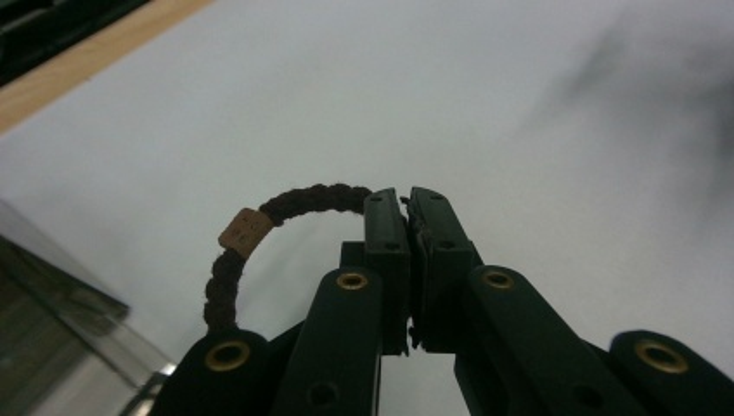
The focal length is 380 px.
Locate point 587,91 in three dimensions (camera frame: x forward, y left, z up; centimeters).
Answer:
(24.7, -14.6, 7.8)

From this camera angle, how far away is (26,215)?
0.223 m

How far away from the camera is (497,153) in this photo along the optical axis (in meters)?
0.223

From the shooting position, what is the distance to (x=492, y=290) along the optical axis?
70mm

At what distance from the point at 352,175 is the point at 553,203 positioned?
4.41 inches

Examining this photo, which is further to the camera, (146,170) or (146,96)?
(146,96)

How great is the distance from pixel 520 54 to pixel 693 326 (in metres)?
0.199

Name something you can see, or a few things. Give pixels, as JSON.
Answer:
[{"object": "dark braided hair tie", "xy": [260, 234]}]

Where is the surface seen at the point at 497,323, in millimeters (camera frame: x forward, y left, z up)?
(62, -21, -19)

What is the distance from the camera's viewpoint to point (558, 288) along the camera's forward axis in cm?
17.7

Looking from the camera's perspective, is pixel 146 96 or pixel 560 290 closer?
pixel 560 290

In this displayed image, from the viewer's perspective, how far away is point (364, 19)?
1.018ft

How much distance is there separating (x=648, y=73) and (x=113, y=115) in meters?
0.373

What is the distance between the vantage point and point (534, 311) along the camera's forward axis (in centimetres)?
6.4

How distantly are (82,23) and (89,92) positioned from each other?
5.805 feet

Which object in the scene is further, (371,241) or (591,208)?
(591,208)

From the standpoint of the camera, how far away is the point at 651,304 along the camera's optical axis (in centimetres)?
17.0

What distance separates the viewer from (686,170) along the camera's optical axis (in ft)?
0.681
